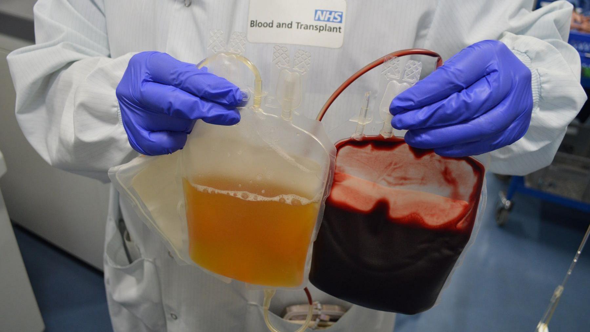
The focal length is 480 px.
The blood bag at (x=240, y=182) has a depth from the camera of 36.9 centimeters.
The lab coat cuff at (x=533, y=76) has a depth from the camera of 43.7 centimeters.
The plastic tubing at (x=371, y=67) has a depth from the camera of 36.0 centimeters.
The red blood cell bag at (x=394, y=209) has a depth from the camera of 37.0 centimeters.
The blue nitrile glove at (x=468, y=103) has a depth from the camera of 36.0 centimeters.
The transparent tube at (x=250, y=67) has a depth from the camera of 34.2 centimeters.
